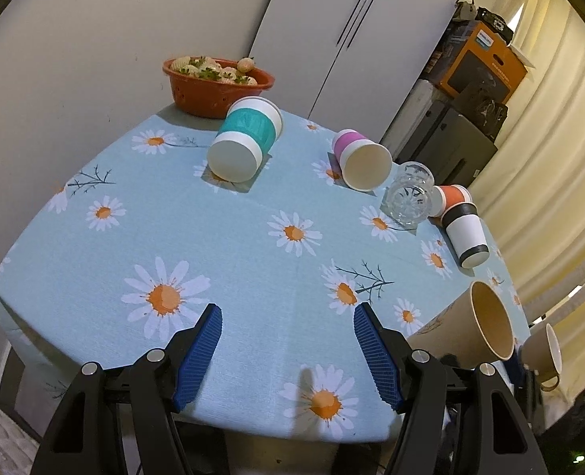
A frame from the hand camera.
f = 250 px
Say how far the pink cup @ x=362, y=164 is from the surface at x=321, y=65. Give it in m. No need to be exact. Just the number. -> 1.32
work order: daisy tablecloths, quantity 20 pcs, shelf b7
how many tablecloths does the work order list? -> 20 pcs
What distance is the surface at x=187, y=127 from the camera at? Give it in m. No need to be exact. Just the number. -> 0.30
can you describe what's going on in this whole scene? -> a black gripper reaches in over a table covered with a light blue daisy-print cloth. several cup-like things in different colours are spread around the edges, along with a reddish-brown bowl of pale lumpy items at the back. most of the middle of the table is clear.
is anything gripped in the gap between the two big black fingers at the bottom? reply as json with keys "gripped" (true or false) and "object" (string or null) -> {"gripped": false, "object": null}
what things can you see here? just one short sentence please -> there's a table with a flowered cloth, a bowl of pale lumpy items, several cup-like objects, a clear glass and a black gripper.
